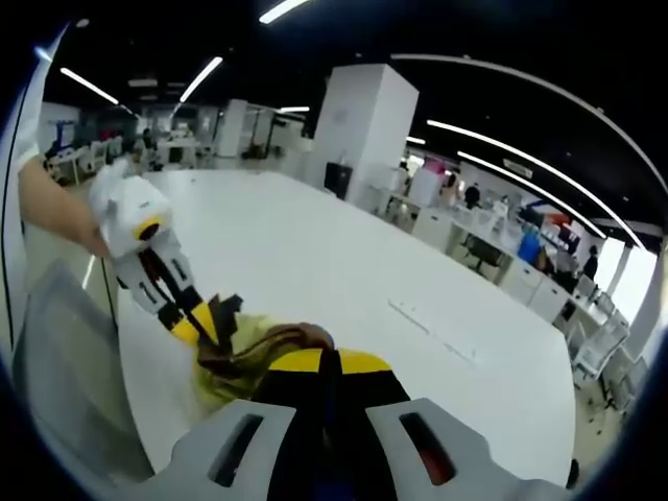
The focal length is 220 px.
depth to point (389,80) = 2.37 meters
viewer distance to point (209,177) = 1.29 meters
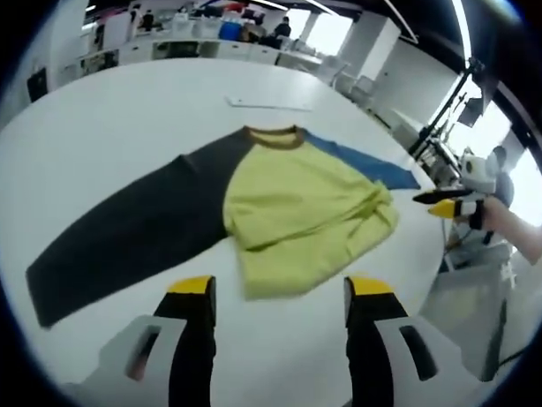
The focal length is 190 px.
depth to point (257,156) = 0.30 meters
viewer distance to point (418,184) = 0.49 meters
